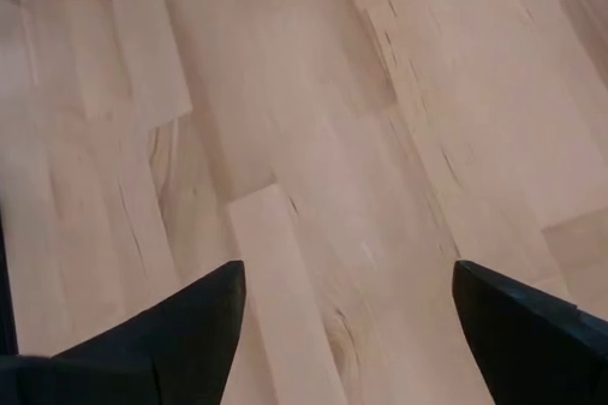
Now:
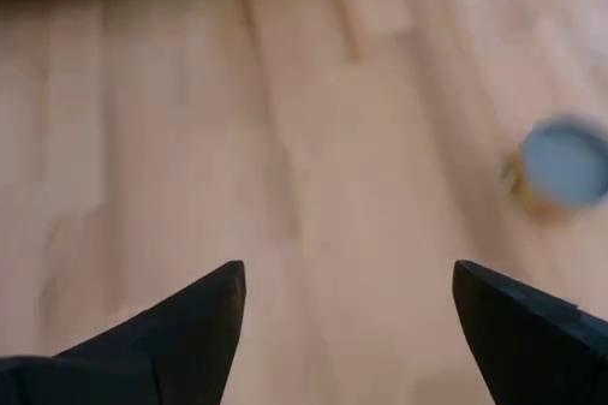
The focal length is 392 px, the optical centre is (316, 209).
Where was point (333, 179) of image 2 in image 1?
[426, 33]
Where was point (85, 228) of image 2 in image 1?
[182, 134]
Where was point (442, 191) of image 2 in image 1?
[562, 18]
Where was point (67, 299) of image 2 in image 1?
[182, 202]
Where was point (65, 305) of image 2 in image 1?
[181, 207]
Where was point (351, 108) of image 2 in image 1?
out of view
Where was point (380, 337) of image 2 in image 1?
[503, 191]
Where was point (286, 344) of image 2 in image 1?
[401, 212]
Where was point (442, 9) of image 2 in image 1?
out of view
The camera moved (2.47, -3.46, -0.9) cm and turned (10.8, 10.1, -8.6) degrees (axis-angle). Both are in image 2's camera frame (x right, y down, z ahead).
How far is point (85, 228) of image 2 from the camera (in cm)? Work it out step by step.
Match in image 1: (182, 134)
Lens distortion: small
With the camera's turn undone = (182, 134) rotated by (-10.8, -10.1, 8.6) degrees = (112, 180)
Parallax in y = 180 − 228 = -48 px
Pixels from centre = 180 − 209 = -29 px
Depth = (focal length × move down − pixels from centre × move ahead) ÷ parallax = (392 × (-3.46) − (-29) × (-0.9)) ÷ (-48) = (-1356.32 − 26.1) ÷ (-48) = -1382.42 ÷ (-48) = 28.8 cm
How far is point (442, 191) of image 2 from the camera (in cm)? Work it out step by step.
Match in image 1: (562, 18)
Lens distortion: small
With the camera's turn undone = (562, 18) rotated by (-10.8, -10.1, 8.6) degrees = (480, 142)
Parallax in y = 142 − 191 = -49 px
Pixels from centre = 142 − 209 = -67 px
Depth = (focal length × move down − pixels from centre × move ahead) ÷ parallax = (392 × (-3.46) − (-67) × (-0.9)) ÷ (-49) = (-1356.32 − 60.3) ÷ (-49) = -1416.62 ÷ (-49) = 28.9 cm
